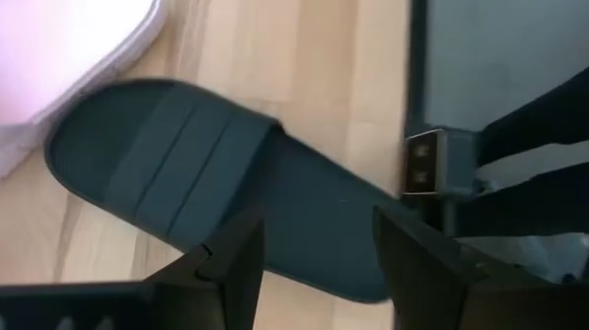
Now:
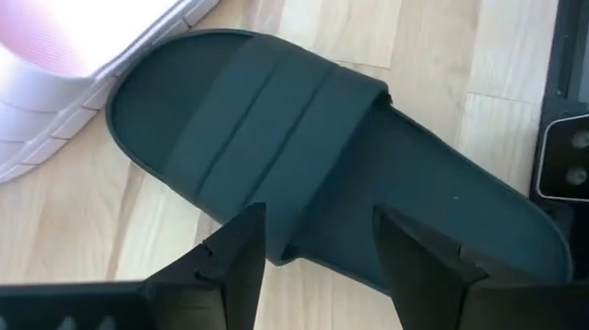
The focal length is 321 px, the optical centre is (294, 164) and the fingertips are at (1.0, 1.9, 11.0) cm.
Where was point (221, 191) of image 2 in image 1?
[156, 210]
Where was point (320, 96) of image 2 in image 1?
[230, 130]
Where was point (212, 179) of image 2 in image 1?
[148, 201]
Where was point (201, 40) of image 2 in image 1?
[130, 89]
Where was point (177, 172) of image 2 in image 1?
[115, 198]
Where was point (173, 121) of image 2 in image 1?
[107, 158]
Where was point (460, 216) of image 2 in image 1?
[345, 214]
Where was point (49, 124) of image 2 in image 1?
out of view
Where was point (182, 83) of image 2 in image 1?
[114, 124]
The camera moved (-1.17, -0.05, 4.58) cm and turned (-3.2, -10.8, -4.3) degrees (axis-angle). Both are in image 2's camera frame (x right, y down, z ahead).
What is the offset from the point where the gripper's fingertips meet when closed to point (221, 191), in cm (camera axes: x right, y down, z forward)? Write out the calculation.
In image 1: (156, 210)
Lens distortion: small
Corrected for the turn = (156, 210) rotated by (3.2, 10.8, 4.3) degrees = (221, 182)
Disparity in y = 182 - 191 = -9 px, too small to triangulate
Depth: about 14.6 cm
Right of the camera = (x - centre x) * depth / focal length = (221 - 294) * 14.6 / 321 = -3.3 cm
Down from the camera = (y - centre y) * depth / focal length = (191 - 164) * 14.6 / 321 = 1.2 cm
Offset = (right, down, depth) - fingertips = (-3.3, 1.2, 14.6) - (1.0, 1.9, 11.0) = (-4.3, -0.7, 3.6) cm
Would the fingertips close on that exact spot? no
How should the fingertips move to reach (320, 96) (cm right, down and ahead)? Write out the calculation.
In image 1: (230, 130)
Lens distortion: small
Corrected for the turn = (230, 130) rotated by (3.2, 10.8, 4.3) degrees = (294, 110)
Disparity in x = 294 - 320 = -26 px
Pixels from centre = 294 - 294 = 0 px
Depth = (focal length * move right - pixels from centre * move ahead) / disparity = (321 * (-1.17) - 0 * 4.58) / (-26) = (-375.57 - 0) / (-26) = -375.57 / (-26) = 14.4 cm
Right of the camera = (x - centre x) * depth / focal length = (320 - 294) * 14.4 / 321 = 1.2 cm
Down from the camera = (y - centre y) * depth / focal length = (96 - 164) * 14.4 / 321 = -3.1 cm
Offset = (right, down, depth) - fingertips = (1.2, -3.1, 14.4) - (1.0, 1.9, 11.0) = (0.2, -5.0, 3.4) cm
Would the fingertips close on that exact spot? no
